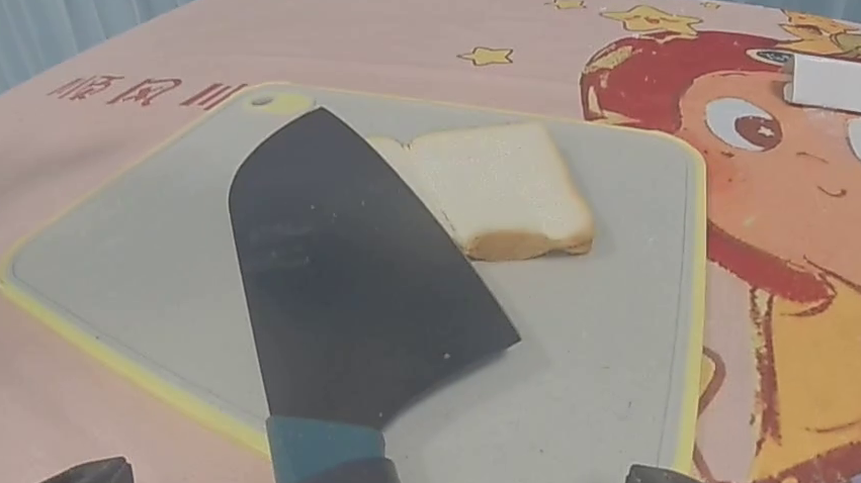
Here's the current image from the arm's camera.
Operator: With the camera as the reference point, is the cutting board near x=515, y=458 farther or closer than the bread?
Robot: closer
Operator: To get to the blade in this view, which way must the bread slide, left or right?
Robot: left
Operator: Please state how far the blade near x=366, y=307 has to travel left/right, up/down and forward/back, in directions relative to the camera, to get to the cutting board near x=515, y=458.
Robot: right 36 mm, then down 30 mm, then back 36 mm
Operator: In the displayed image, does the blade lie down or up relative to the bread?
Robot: down
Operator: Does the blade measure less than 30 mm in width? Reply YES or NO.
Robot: NO
